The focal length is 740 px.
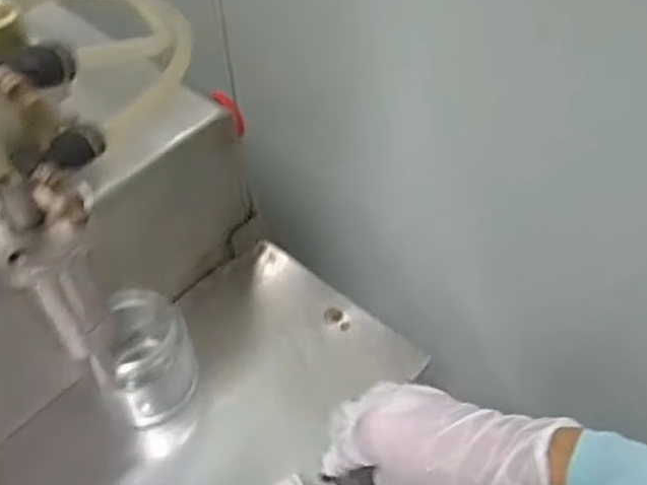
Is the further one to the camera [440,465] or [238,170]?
[238,170]

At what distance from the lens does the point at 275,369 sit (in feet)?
1.744

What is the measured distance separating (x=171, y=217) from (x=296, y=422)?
16.7cm

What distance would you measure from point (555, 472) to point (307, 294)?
0.815 ft

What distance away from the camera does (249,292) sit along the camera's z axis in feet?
1.803

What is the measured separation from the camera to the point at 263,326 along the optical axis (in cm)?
54.1

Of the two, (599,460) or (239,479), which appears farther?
(239,479)

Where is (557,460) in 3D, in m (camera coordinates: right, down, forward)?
(0.105, 0.098, 0.328)

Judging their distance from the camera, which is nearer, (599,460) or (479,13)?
(599,460)

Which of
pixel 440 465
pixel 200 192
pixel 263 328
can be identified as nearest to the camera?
pixel 440 465

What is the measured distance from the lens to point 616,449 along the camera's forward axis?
331 millimetres

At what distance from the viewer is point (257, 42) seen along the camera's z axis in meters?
0.638

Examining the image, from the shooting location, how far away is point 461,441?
0.353 metres

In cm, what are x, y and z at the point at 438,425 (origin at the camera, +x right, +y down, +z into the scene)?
(5.7, 9.2, 36.8)

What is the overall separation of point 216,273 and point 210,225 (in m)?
0.051

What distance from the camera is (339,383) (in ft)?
1.684

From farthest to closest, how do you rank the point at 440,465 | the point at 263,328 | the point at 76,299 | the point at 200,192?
the point at 263,328 > the point at 200,192 > the point at 440,465 > the point at 76,299

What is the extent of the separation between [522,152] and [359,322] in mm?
197

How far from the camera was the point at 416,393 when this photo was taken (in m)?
0.392

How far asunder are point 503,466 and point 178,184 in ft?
0.852

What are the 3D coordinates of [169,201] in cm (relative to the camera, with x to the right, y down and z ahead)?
(-9.8, -2.6, 47.2)

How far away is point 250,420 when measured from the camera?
526 mm

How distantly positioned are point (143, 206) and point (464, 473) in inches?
9.69
